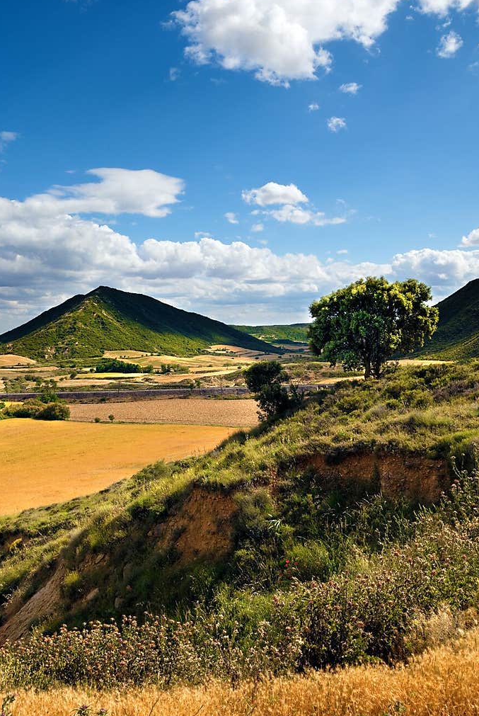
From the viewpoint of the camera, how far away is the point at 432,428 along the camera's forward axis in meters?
11.0

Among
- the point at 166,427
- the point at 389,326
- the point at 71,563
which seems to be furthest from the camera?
the point at 166,427

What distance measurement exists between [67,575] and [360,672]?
10194mm

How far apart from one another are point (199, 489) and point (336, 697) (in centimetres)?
865

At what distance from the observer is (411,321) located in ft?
88.6

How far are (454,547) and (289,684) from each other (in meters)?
2.91

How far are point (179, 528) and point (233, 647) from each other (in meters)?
6.33

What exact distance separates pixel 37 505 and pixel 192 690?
1128 inches

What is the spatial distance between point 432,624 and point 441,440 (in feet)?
20.9

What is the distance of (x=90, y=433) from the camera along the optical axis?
6622 cm

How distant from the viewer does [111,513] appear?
13.5 m

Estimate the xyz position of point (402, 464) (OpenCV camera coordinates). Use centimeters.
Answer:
(379, 252, 1010)

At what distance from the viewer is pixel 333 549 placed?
7.69 m

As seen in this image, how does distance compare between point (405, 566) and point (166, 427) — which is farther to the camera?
point (166, 427)

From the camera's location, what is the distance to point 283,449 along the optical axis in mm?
12417

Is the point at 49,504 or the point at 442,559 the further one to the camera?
the point at 49,504

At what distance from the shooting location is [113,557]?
11465mm

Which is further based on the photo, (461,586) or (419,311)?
(419,311)

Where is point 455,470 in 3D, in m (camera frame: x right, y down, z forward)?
(4.09, 2.18, 8.30)

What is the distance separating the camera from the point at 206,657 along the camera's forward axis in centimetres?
495

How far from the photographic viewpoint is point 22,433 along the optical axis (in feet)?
214

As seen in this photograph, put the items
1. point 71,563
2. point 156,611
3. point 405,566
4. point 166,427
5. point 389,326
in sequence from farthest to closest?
point 166,427, point 389,326, point 71,563, point 156,611, point 405,566

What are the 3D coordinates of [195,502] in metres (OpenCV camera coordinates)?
(-1.25, 4.07, 11.73)
